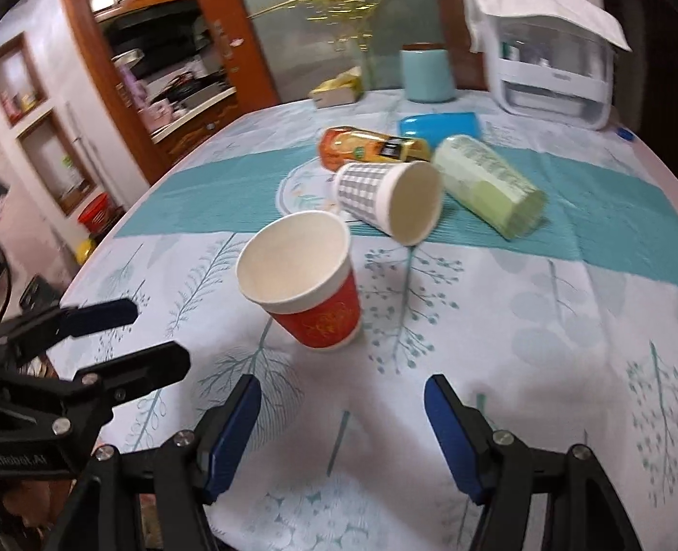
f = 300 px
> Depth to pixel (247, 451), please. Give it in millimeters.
The range from the camera to pixel (247, 451) is 163 mm.
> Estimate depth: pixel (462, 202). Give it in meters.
Along the camera's viewing axis, pixel (462, 202) is 0.257 m out.
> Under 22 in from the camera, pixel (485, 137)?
Yes.
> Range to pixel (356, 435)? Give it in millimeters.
Pixel (356, 435) is at a depth of 157 mm.
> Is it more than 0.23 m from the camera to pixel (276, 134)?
Yes.
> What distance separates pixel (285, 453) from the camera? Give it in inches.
Pixel (285, 453) lies at roughly 6.2 in from the camera.
